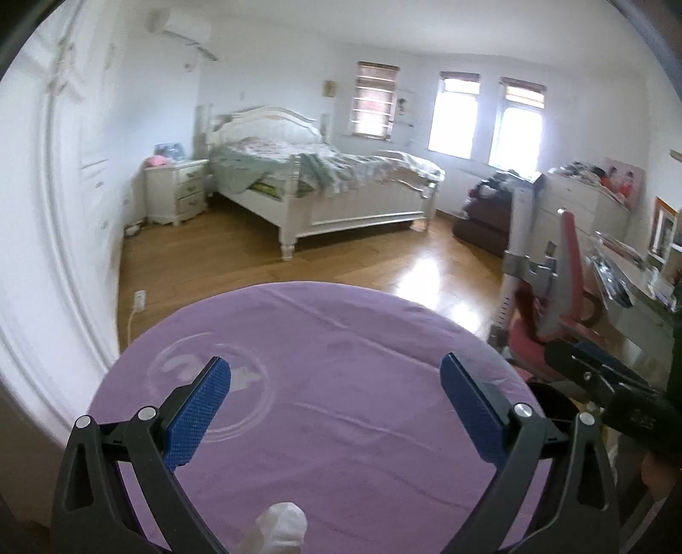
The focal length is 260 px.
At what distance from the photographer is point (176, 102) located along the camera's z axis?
1.987 m

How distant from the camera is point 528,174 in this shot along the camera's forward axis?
7.956 feet

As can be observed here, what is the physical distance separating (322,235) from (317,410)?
2070 mm

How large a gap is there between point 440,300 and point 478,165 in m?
2.547

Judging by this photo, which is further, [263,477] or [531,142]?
[531,142]

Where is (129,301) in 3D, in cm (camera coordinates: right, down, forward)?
(-117.8, 9.1, 116.7)

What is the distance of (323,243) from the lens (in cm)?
209.2

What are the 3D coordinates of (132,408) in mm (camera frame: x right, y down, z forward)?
(-218, 133, 197)

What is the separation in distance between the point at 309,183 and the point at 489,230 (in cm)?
206.9

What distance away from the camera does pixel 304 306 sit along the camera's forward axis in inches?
15.88

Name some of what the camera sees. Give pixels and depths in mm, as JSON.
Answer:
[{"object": "wooden floor", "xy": [383, 264], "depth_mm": 1915}, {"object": "white-framed bed", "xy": [333, 187], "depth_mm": 1662}]

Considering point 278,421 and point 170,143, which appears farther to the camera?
point 170,143

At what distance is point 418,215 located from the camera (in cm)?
267.8

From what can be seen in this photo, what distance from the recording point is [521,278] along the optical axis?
70.8cm

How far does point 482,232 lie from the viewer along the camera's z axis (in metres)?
2.550

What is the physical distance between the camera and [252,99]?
270.9 centimetres

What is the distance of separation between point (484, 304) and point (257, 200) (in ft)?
6.165

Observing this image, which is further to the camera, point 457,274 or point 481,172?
point 481,172
